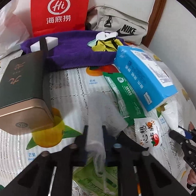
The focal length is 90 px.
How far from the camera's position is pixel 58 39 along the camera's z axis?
27.2cm

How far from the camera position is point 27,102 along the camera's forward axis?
70mm

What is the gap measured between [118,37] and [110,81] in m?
0.223

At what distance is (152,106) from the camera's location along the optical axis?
0.488 feet

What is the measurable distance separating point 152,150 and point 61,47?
0.351m

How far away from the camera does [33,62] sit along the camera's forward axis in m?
0.103

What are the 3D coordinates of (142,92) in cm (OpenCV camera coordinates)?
(8.8, -1.2, 17.0)

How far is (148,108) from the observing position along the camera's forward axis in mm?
162

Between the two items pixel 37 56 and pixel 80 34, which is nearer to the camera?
pixel 37 56

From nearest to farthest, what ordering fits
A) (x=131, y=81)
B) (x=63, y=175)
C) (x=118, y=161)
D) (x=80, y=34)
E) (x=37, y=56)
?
(x=63, y=175)
(x=118, y=161)
(x=37, y=56)
(x=131, y=81)
(x=80, y=34)

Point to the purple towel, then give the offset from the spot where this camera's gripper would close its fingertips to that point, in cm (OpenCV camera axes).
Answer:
(72, 49), offset (-7.2, -19.2, 11.8)

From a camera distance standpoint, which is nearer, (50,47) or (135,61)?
(135,61)

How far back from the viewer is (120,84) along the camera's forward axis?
0.636 feet

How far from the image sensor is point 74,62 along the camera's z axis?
18.3 cm

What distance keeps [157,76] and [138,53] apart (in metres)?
0.076

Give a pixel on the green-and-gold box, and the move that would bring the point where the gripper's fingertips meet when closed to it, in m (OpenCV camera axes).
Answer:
(19, 93), offset (-0.078, -0.051, -0.056)

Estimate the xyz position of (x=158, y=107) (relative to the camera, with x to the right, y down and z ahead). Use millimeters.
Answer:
(144, 20, 184)

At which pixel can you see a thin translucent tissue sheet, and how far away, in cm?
[103, 111], 14.1 cm

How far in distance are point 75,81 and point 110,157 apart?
0.497 feet

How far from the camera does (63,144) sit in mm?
109
